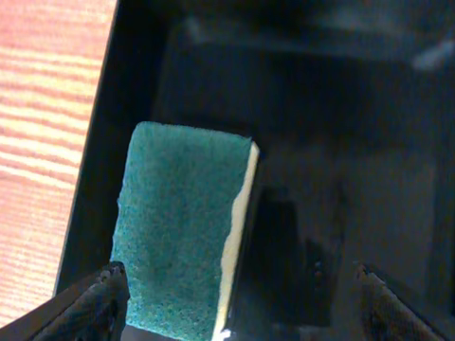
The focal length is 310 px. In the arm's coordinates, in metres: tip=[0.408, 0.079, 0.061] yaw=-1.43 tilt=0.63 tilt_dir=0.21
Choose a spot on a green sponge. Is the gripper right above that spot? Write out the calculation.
Green sponge: pixel (184, 227)
Going straight down, the gripper lands at: (245, 258)
Error right in the picture ≈ -0.022 m
Error up in the picture ≈ 0.015 m
Picture right, in the arm's axes = (cos(yaw), sin(yaw)) = (cos(-1.43), sin(-1.43)) = (0.140, -0.990)
Picture up, in the arm's axes = (-sin(yaw), cos(yaw)) = (0.990, 0.140)
Move = error right · picture right + error up · picture up = -0.022 · (0.140, -0.990) + 0.015 · (0.990, 0.140) = (0.012, 0.024) m
Target = tip + move = (0.408, 0.079) + (0.012, 0.024) = (0.420, 0.103) m
Length of the move = √(0.012² + 0.024²) = 0.027 m
Lined up (within 0.02 m)? 0.027 ≥ 0.02, so no
